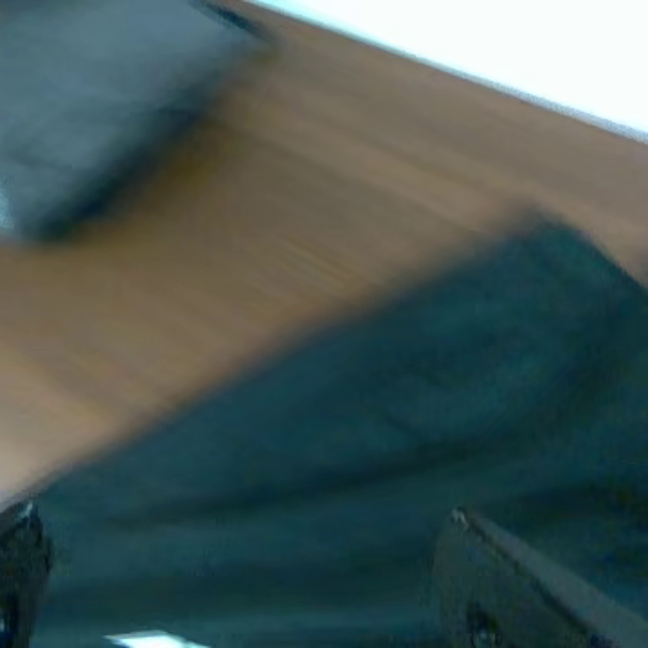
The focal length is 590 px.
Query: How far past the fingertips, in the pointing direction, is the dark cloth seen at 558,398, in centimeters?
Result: 25.1 centimeters forward.
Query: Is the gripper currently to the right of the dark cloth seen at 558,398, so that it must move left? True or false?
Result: false
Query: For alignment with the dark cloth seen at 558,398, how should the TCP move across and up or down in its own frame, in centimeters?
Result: 20.4 centimeters right, then 12.9 centimeters down.
